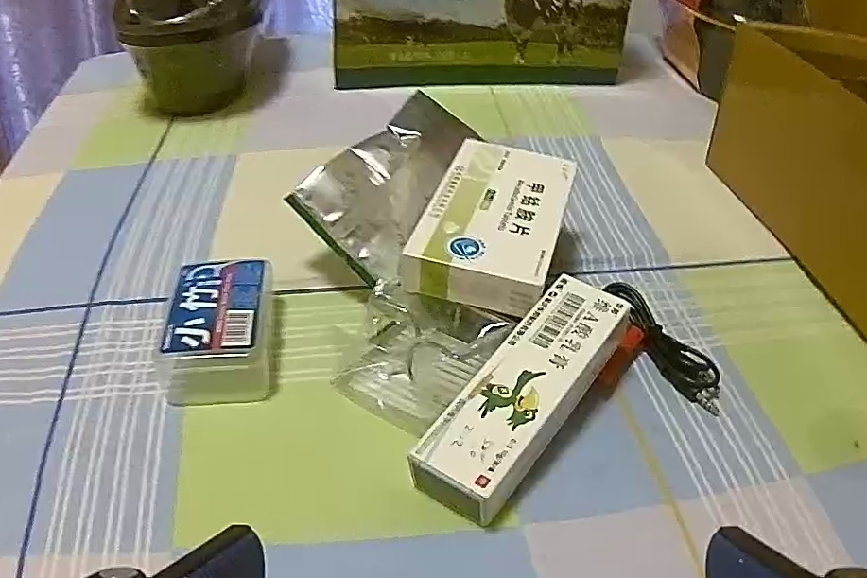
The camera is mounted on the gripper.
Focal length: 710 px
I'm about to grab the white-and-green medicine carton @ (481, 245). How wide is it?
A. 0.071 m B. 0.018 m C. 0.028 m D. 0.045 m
A. 0.071 m
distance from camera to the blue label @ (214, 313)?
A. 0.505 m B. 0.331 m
B. 0.331 m
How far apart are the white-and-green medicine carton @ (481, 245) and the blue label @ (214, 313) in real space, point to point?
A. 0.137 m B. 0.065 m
A. 0.137 m
